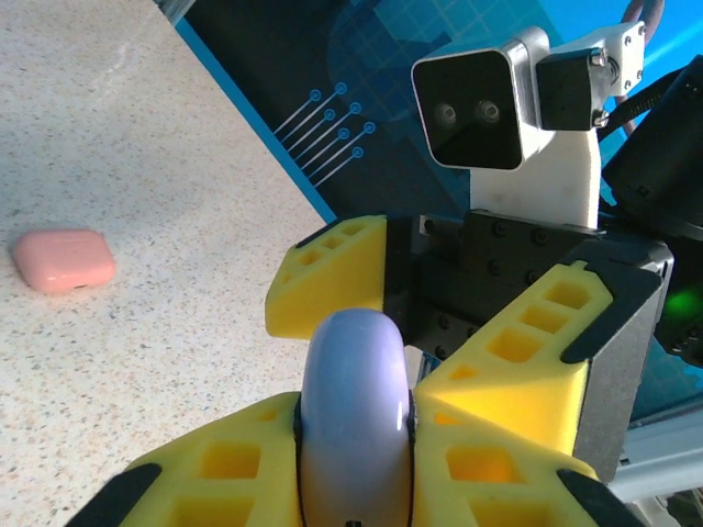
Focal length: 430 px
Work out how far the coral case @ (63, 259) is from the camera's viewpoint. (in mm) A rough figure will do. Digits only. 285
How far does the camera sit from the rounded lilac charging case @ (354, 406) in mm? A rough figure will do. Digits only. 70
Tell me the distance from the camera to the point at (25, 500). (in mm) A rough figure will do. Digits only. 224
